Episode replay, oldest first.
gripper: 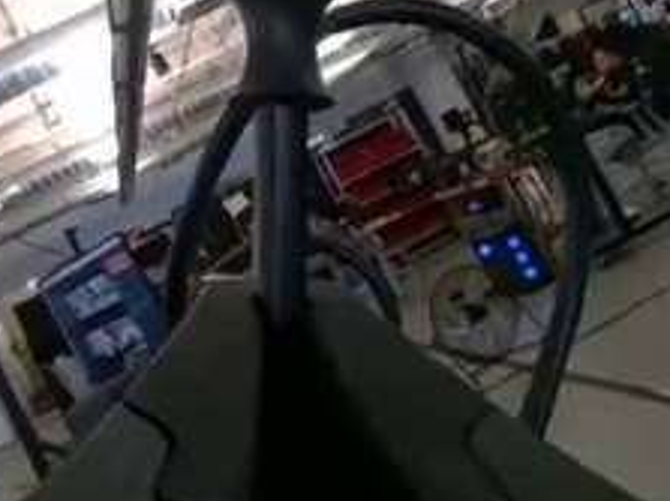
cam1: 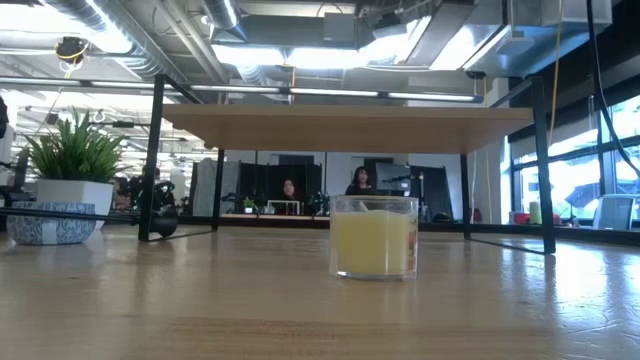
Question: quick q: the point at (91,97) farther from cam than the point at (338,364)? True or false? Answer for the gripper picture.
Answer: True

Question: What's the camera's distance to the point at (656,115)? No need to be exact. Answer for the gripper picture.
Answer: ~598 centimetres

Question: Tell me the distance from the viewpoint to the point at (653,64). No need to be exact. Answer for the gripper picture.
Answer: ~588 centimetres

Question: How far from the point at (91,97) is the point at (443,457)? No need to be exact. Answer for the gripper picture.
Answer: ~547 centimetres

